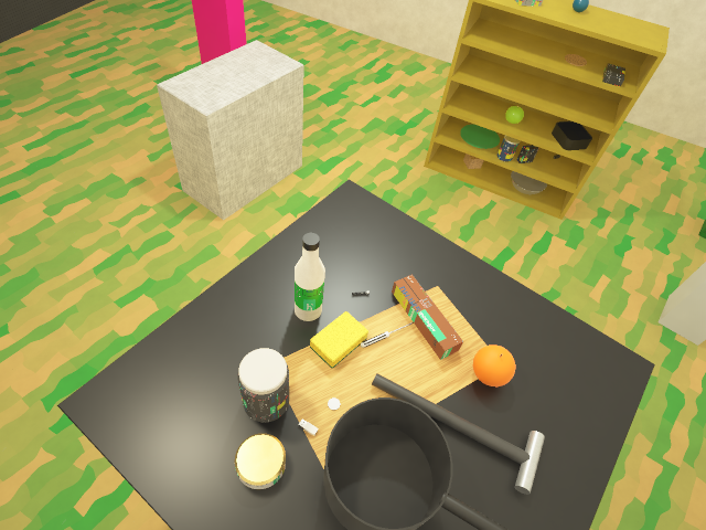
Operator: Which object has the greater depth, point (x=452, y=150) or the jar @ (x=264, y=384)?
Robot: Point (x=452, y=150)
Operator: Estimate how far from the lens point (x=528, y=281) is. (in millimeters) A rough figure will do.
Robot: 2051mm
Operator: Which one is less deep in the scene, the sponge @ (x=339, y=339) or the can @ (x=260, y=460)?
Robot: The can
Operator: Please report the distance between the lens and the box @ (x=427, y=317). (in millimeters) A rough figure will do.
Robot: 1004mm
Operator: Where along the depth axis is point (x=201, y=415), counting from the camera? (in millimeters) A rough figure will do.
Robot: 870mm
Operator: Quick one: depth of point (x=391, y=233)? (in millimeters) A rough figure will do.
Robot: 1199mm
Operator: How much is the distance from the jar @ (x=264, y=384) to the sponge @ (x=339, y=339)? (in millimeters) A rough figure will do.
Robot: 221mm
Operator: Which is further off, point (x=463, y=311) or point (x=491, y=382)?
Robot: Point (x=463, y=311)
